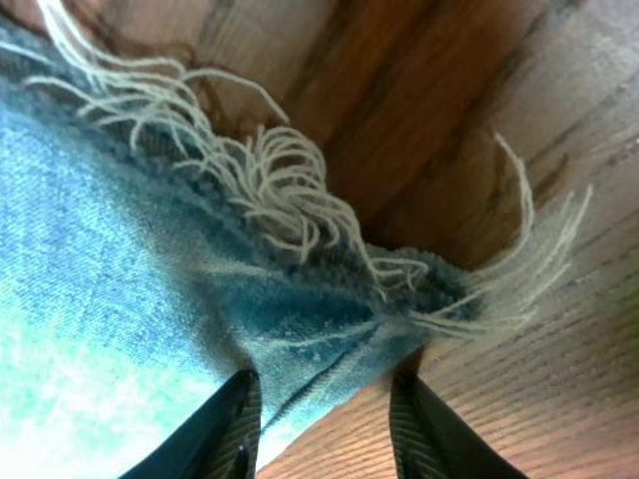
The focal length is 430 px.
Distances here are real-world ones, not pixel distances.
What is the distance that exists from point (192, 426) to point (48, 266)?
43 mm

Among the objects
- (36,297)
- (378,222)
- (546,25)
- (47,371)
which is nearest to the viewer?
(546,25)

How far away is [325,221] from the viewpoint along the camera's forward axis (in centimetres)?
6.7

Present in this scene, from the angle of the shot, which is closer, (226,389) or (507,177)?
(507,177)

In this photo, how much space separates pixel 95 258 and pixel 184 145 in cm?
3.3

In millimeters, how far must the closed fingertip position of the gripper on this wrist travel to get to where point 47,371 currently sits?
73

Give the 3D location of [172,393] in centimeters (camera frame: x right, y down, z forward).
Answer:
(-3.7, 3.9, 11.0)

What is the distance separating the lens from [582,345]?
79 mm

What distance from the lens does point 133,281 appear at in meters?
0.083

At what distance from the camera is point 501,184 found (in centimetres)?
5.8

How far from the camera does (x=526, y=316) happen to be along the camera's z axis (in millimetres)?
75

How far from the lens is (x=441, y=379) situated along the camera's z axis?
93 millimetres

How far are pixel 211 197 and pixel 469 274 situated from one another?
0.043m

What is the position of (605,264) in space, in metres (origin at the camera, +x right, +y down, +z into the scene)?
(0.044, 0.004, 0.065)

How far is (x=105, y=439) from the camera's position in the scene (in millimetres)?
139

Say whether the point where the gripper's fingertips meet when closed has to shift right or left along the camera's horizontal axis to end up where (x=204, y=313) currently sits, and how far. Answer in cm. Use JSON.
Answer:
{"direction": "left", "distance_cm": 2.4}

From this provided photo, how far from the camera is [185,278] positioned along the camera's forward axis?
0.267 ft

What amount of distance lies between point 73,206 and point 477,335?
0.246 feet

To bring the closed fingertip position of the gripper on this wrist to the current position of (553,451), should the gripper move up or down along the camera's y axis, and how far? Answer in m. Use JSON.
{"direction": "down", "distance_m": 0.019}

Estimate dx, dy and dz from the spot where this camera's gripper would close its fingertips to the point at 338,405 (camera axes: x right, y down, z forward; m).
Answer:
(0.004, 0.005, 0.009)

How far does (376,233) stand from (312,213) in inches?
0.41

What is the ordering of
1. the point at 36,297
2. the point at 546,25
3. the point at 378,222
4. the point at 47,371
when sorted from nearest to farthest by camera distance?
the point at 546,25, the point at 378,222, the point at 36,297, the point at 47,371

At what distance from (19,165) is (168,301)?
0.035 meters

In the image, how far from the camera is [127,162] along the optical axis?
2.58 inches

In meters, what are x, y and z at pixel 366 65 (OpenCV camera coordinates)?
(0.006, -0.020, 0.050)

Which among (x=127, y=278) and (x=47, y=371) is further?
(x=47, y=371)
